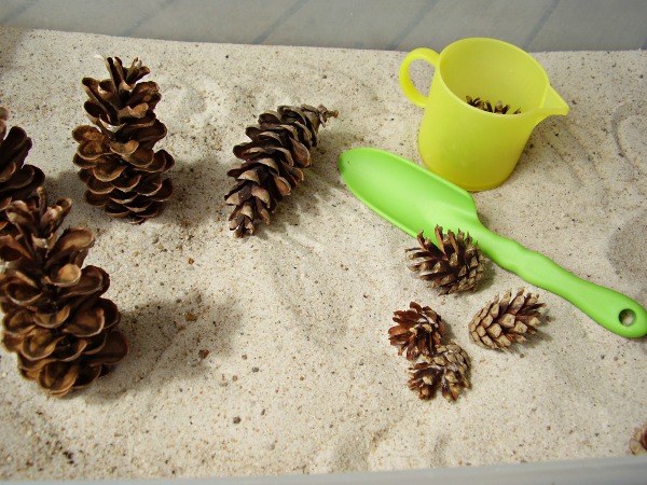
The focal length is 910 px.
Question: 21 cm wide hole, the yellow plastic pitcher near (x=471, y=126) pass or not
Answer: yes

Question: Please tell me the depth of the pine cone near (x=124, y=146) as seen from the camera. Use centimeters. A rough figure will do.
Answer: 52 cm

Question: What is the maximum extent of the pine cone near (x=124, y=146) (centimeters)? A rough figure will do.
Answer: 10 cm

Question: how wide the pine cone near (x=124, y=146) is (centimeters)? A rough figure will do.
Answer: 5 cm

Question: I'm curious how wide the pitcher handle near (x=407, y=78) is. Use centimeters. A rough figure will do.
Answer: 2 cm

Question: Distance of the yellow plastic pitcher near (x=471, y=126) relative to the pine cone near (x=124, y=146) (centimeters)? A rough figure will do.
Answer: 21 cm

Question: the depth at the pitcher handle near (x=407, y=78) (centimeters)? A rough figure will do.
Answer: 59 cm

